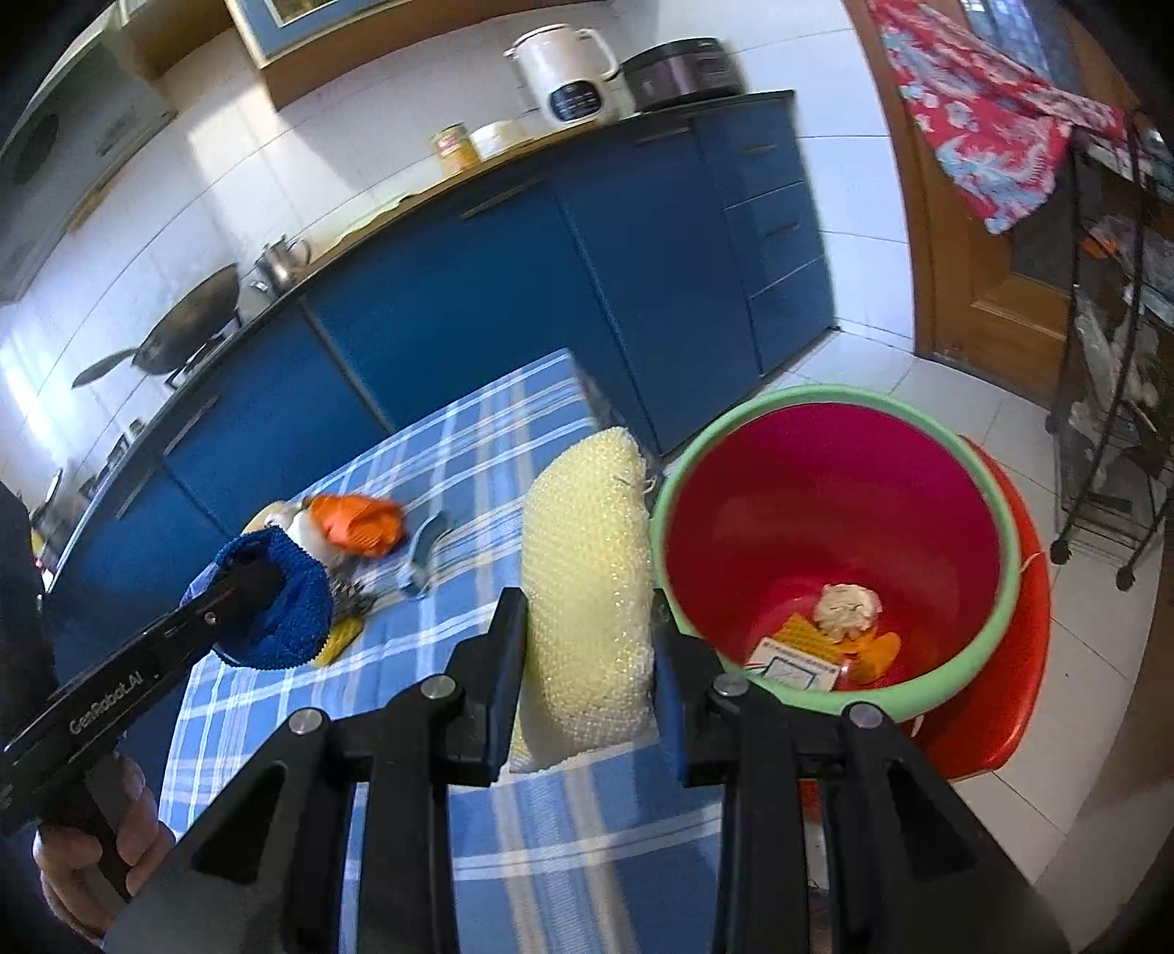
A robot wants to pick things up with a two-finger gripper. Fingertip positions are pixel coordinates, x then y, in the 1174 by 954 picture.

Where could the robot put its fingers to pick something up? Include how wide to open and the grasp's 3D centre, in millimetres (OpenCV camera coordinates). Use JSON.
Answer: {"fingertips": [[402, 606], [452, 511]], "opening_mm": 89, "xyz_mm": [-118, 53, 322]}

